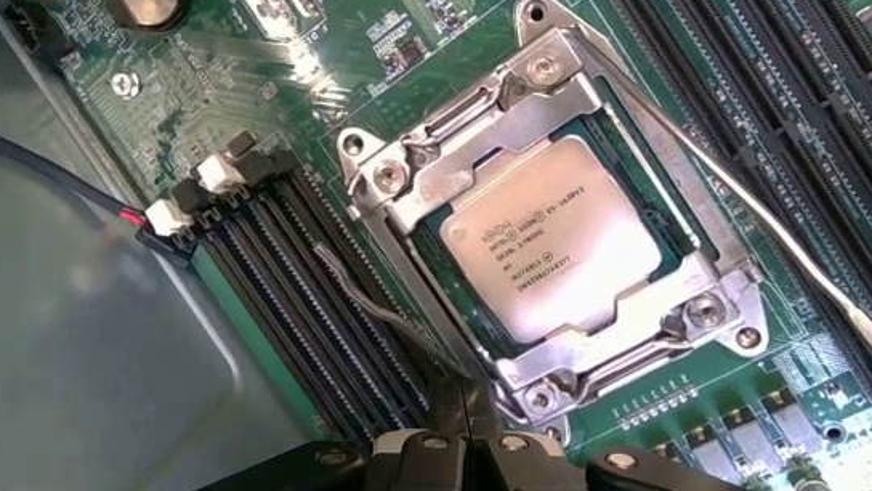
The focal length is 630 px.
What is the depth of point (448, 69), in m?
0.16
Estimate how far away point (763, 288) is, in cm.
14.9
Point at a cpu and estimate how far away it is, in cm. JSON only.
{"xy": [549, 241], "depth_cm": 15.1}
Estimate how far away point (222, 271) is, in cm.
17.8
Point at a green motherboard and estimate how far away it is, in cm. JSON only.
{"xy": [238, 79], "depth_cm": 17.0}
